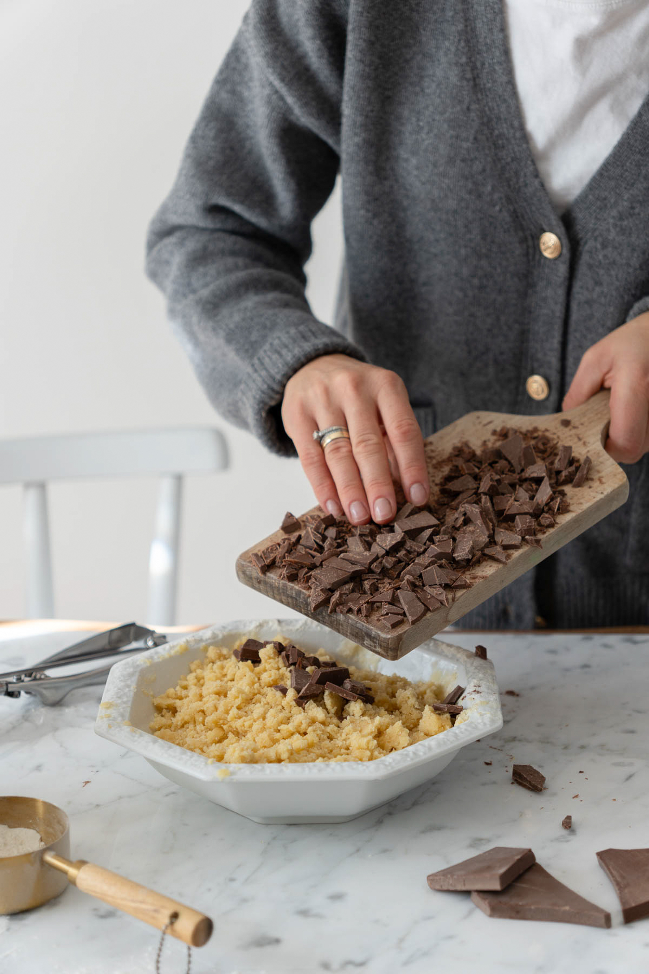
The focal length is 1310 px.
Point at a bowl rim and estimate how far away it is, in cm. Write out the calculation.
Position in the image: (296, 770)
Endpoints: (97, 715), (500, 715)
Apparent size = 500 − 97 = 403 px
Real size ≈ 25.7 cm
Distance = focal length × real size / apparent size = 1310 × 25.7 / 403 = 83.5 cm
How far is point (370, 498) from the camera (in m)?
0.977
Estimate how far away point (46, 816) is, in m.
0.832
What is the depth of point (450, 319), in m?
1.274
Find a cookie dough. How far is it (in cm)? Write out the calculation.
Position in the image: (284, 727)
Endpoints: (156, 709), (450, 721)
Apparent size = √((450 − 156)² + (721 − 709)²) = 294 px
Real size ≈ 19.9 cm
Distance = focal length × real size / apparent size = 1310 × 19.9 / 294 = 88.7 cm
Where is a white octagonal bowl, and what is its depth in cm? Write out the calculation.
Position in the image: (297, 779)
Endpoints: (95, 724), (498, 729)
Apparent size = √((498 − 95)² + (729 − 724)²) = 403 px
Real size ≈ 25.8 cm
Distance = focal length × real size / apparent size = 1310 × 25.8 / 403 = 83.9 cm
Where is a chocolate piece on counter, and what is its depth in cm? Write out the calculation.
Position in the image: (540, 901)
Endpoints: (473, 891), (610, 914)
Apparent size = √((610 − 473)² + (914 − 891)²) = 139 px
Real size ≈ 8.3 cm
Distance = focal length × real size / apparent size = 1310 × 8.3 / 139 = 78.2 cm
